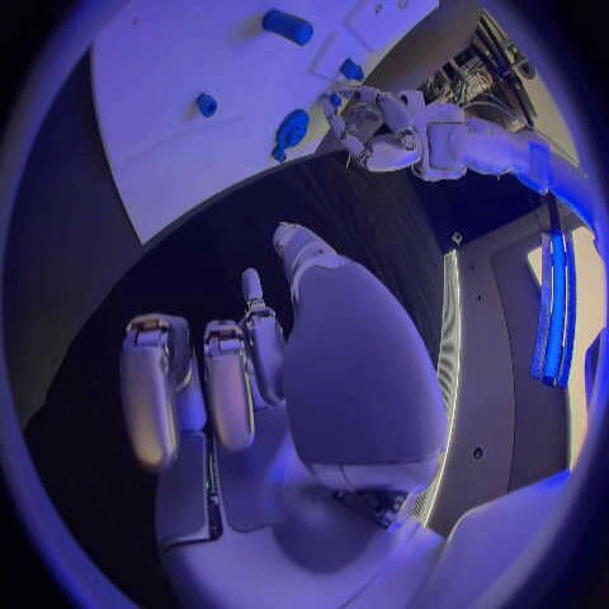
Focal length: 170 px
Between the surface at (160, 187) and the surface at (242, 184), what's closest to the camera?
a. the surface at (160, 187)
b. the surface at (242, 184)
a
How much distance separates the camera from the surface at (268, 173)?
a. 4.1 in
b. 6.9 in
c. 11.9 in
c
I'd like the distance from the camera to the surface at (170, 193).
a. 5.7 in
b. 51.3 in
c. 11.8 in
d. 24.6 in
a
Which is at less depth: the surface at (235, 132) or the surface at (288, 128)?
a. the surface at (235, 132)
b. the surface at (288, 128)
a
